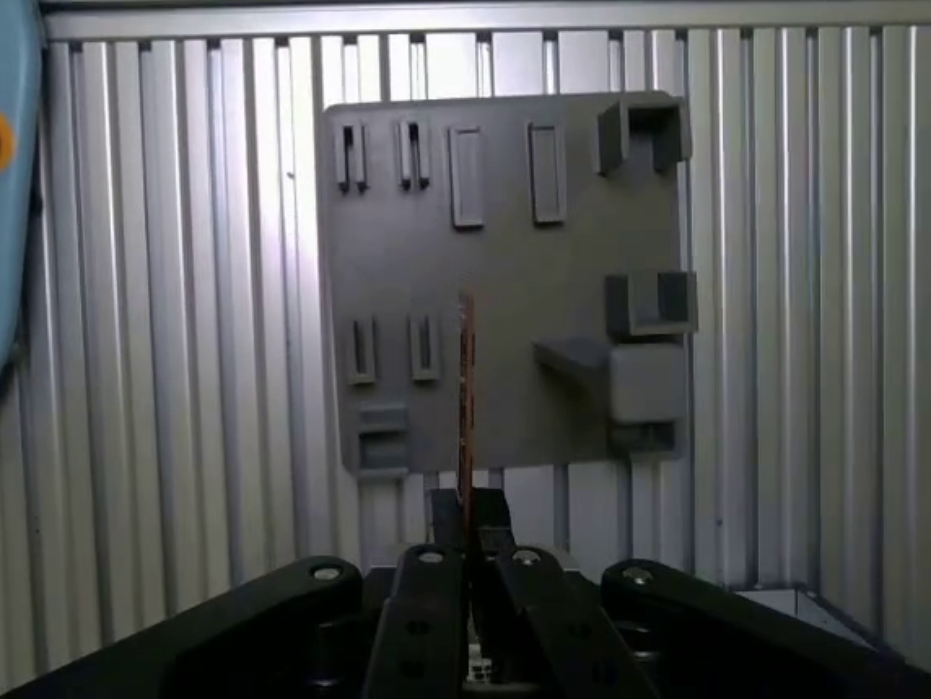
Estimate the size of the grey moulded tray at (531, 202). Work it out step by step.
True size ≈ 21.4 cm
Edge pixels: (502, 99), (518, 465)
Apparent size = √((518 − 502)² + (465 − 99)²) = 366 px
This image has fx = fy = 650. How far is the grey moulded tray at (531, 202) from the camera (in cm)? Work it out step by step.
Depth = focal length × true size / apparent size = 650 × 21.4 / 366 = 38.0 cm
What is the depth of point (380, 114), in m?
0.368
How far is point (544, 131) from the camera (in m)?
0.366
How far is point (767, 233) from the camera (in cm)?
38.7
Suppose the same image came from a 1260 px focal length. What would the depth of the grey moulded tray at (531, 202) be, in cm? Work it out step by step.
Depth = focal length × true size / apparent size = 1260 × 21.4 / 366 = 73.7 cm
